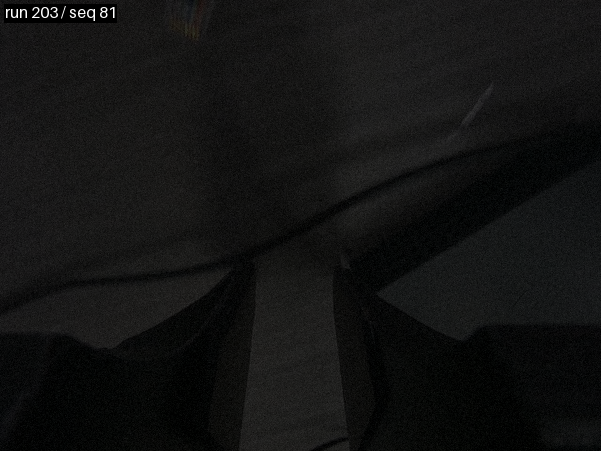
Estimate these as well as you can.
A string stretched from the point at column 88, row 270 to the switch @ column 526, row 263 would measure 0.168 meters.
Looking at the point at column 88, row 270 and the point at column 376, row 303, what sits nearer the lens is the point at column 376, row 303.
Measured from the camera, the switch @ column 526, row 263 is 0.135 meters away.
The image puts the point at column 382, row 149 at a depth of 0.132 meters.
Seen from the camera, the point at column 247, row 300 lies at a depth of 0.122 meters.
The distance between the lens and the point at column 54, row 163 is 0.123 meters.
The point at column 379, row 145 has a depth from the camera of 0.131 meters.
